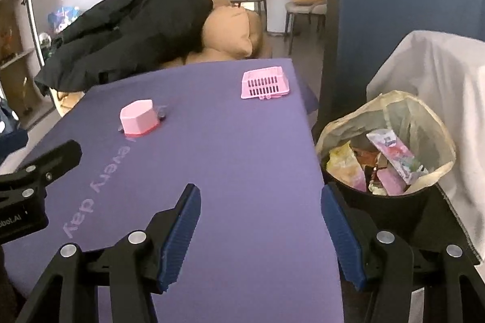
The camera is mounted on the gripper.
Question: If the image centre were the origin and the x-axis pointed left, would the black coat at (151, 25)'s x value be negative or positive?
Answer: positive

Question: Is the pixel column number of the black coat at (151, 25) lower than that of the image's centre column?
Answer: yes

